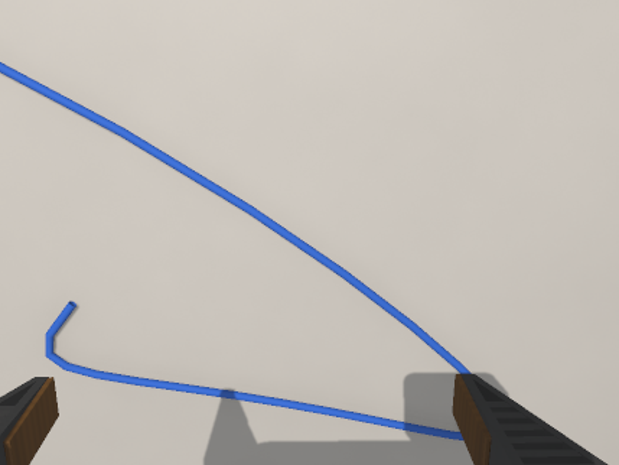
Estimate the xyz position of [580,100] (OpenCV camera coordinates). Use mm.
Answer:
(101, -49, 236)

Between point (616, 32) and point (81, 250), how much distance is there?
8.56 inches

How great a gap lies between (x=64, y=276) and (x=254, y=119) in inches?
3.93

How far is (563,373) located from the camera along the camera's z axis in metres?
0.269

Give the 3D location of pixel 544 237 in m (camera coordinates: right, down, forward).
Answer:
(0.093, 0.002, 0.252)

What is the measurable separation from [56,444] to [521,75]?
0.244 m

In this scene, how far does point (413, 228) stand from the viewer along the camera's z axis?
0.819 ft

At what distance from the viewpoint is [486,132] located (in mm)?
239

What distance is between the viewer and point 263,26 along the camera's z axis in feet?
0.742

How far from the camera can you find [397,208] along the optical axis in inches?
9.72

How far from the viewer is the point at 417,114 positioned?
237 mm

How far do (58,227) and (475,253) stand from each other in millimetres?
165

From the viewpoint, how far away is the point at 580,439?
0.916ft

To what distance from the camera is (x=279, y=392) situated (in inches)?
10.60

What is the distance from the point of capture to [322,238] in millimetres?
250

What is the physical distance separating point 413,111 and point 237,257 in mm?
88

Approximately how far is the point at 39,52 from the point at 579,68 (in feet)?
0.646

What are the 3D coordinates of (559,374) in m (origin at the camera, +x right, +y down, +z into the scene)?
(0.106, 0.060, 0.270)
